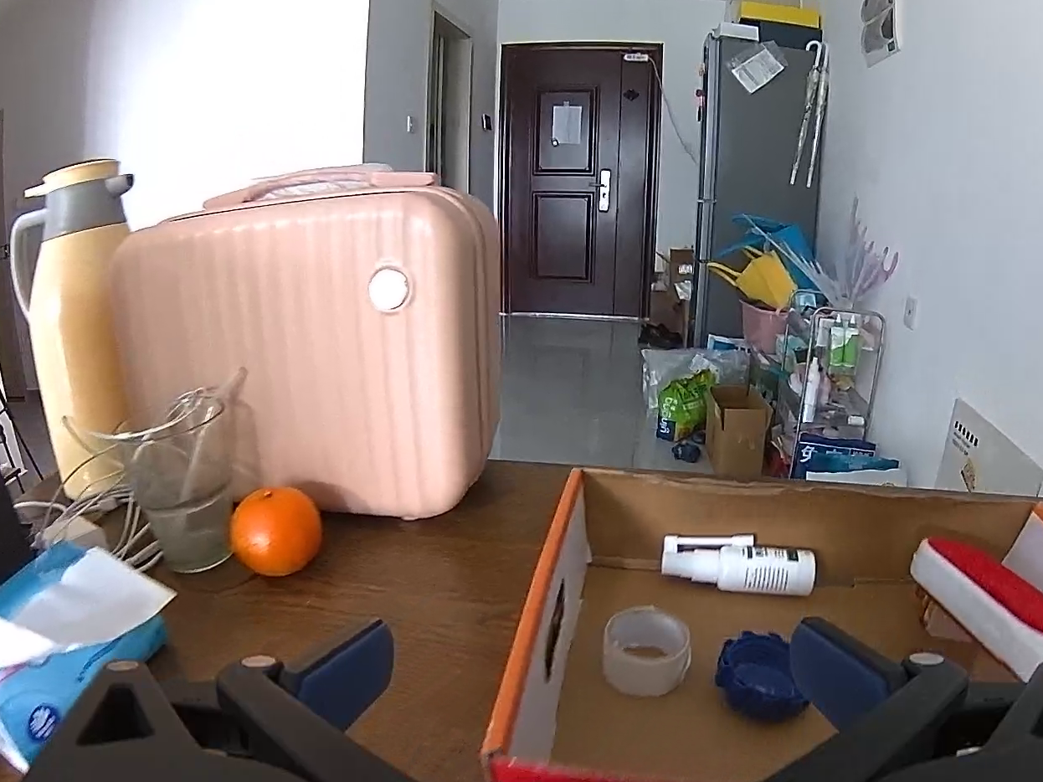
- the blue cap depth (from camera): 298 millimetres
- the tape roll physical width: 45 millimetres
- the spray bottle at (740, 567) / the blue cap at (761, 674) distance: 91 millimetres
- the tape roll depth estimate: 326 millimetres
